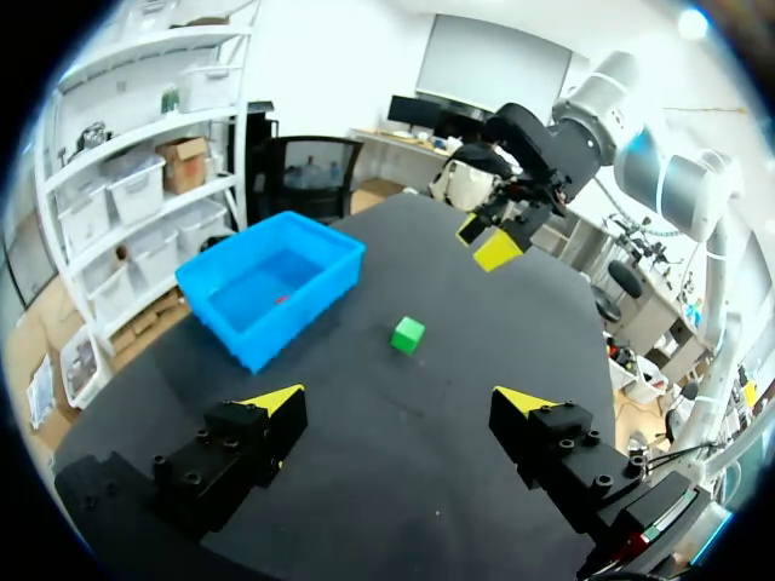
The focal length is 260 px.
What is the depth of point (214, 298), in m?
0.303
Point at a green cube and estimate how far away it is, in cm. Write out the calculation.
Position in the image: (407, 335)
Edge pixels: (399, 350), (416, 320)
Size in pixels = √((416 - 399)² + (350 - 320)²) = 34 px
True size ≈ 4.4 cm
Depth = focal length × true size / size in pixels = 260 × 4.4 / 34 = 33.6 cm
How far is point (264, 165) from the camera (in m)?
0.938
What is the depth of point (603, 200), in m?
2.087
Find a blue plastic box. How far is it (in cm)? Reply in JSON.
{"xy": [264, 283], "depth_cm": 35.4}
